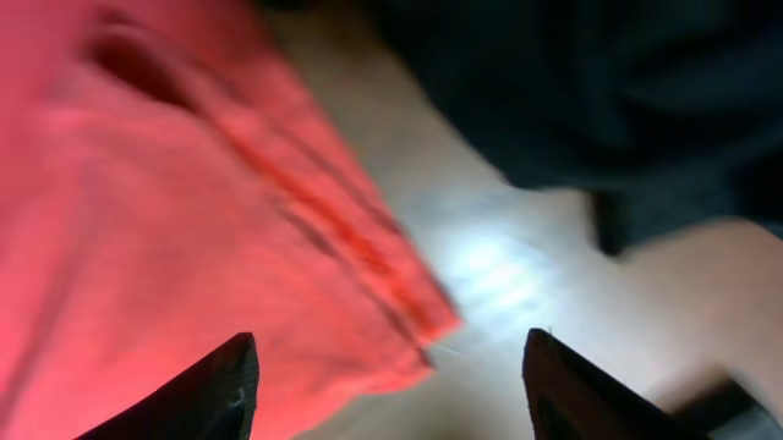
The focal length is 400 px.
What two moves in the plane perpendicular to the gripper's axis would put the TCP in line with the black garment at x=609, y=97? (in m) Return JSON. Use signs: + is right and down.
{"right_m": 0.074, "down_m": -0.053}
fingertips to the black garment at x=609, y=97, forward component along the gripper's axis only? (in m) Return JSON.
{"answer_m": 0.065}
